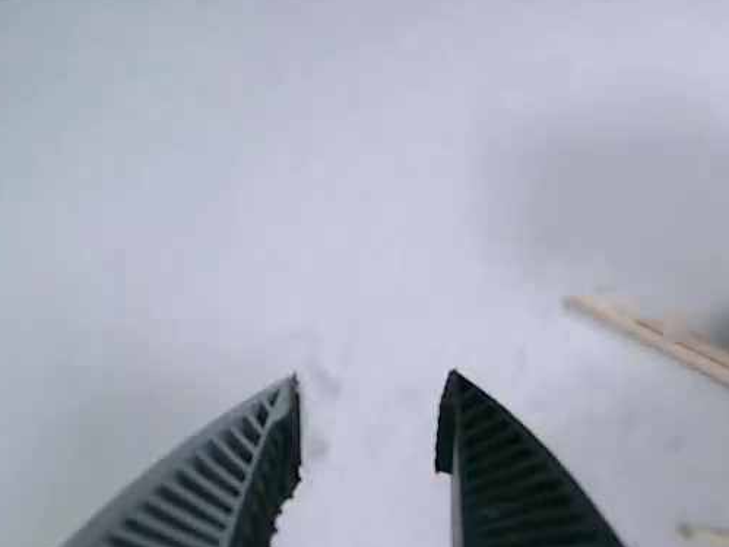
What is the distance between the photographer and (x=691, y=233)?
27.2 cm

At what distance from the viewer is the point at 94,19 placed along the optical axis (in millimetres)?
440

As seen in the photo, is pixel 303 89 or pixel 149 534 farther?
pixel 303 89

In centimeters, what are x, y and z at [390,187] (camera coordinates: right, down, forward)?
(1.3, -4.2, 32.1)

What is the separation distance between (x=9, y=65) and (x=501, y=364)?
383 mm

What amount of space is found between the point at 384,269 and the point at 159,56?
221 mm

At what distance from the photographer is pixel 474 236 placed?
11.72 inches

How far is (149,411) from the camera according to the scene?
0.956 ft

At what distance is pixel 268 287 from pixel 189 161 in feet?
0.327

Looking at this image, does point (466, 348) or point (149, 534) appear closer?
point (149, 534)

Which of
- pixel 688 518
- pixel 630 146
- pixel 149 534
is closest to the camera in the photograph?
pixel 149 534

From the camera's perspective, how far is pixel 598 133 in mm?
306

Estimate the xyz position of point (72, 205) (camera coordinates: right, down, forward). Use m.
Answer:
(-0.164, -0.038, 0.364)

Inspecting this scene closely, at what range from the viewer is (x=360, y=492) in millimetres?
256

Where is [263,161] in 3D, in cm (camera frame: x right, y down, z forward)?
(-5.4, -5.9, 34.8)

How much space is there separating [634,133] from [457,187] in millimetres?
81

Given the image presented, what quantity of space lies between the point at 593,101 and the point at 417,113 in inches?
3.32

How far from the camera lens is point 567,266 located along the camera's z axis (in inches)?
10.94

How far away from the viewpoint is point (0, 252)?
35.9 cm

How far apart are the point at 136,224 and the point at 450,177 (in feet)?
0.545

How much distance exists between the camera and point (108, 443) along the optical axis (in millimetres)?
288

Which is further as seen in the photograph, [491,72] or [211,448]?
[491,72]

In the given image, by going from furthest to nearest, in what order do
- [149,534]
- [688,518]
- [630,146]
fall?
1. [630,146]
2. [688,518]
3. [149,534]
